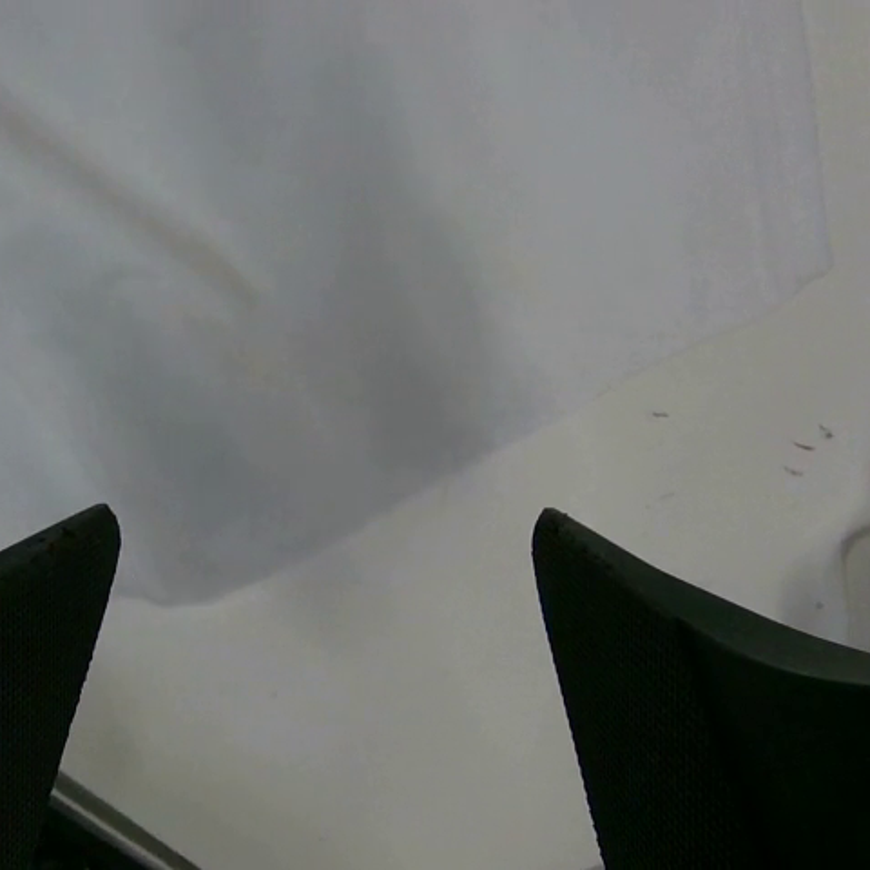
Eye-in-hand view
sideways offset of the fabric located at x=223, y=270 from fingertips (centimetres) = left 4
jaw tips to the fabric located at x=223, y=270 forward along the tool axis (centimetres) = 12
